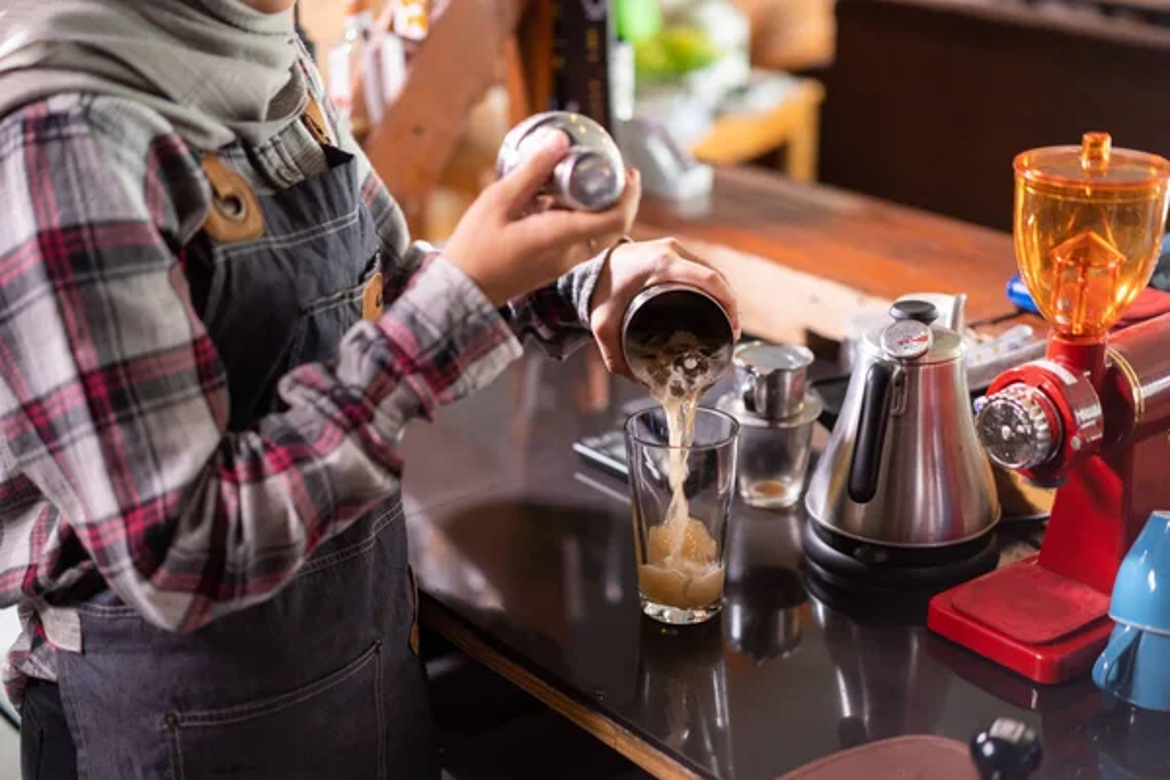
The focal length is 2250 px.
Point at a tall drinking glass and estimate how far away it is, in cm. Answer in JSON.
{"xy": [681, 513], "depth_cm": 163.5}
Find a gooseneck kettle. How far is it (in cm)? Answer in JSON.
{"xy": [905, 443], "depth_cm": 165.8}
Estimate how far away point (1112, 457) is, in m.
1.606
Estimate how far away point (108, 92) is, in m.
1.374
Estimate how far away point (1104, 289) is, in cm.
157.9
